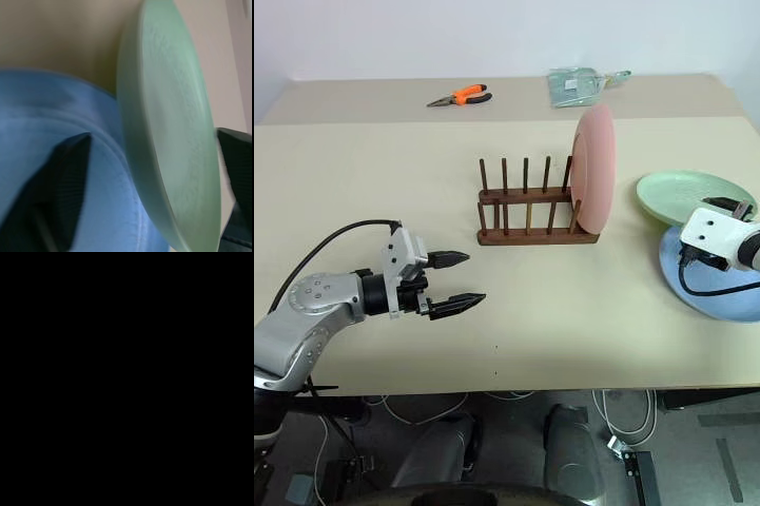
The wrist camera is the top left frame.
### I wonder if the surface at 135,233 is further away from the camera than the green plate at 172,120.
no

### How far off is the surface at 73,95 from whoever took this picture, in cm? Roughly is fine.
11 centimeters

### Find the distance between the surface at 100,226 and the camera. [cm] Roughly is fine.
14 centimeters

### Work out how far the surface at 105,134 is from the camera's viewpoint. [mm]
138 millimeters

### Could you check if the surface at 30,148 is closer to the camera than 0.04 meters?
no

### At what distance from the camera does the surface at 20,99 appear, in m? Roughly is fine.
0.10 meters

